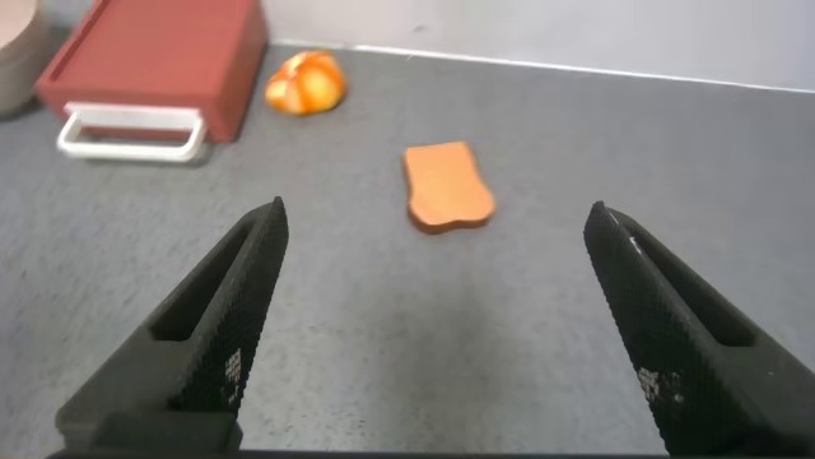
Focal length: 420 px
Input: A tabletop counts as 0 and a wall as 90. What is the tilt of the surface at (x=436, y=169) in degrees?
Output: 0
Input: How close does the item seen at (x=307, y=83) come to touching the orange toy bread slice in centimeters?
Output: 12.1
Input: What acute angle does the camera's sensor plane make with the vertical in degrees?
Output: 59
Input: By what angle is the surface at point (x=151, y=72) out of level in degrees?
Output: 1
